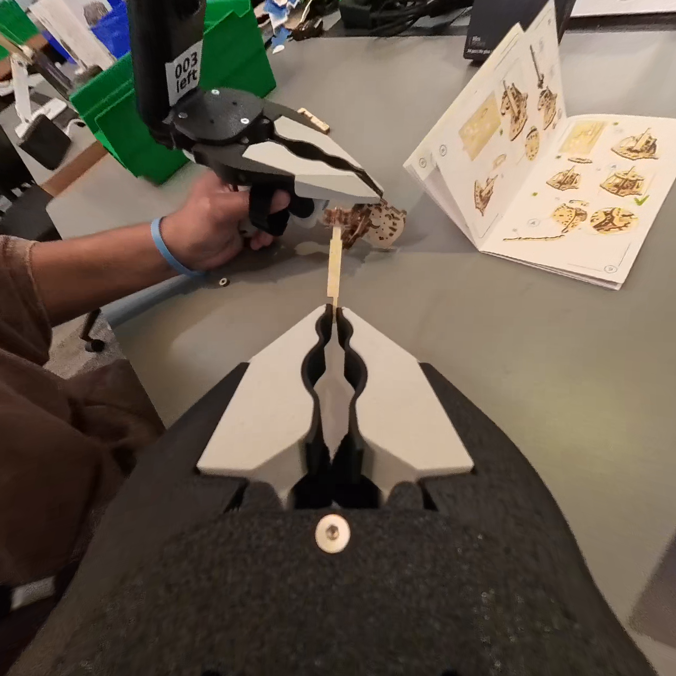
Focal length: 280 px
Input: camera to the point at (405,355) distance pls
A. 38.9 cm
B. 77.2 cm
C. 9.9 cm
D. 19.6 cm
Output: C
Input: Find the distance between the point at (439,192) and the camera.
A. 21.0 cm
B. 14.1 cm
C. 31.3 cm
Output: A
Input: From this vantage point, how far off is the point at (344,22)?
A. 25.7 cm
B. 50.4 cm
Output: B
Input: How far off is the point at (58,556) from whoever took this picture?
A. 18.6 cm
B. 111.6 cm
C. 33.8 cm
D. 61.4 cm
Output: A
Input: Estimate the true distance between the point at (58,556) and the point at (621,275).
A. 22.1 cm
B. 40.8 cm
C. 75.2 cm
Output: B
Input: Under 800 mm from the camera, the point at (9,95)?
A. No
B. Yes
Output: A
